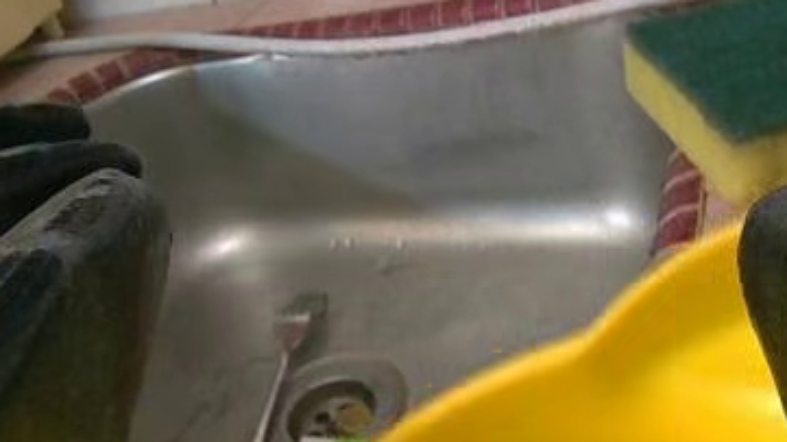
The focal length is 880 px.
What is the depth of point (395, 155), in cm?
55.3
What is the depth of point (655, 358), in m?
0.12
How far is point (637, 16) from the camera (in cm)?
43.3
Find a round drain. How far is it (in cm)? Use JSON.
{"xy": [336, 395], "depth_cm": 49.8}
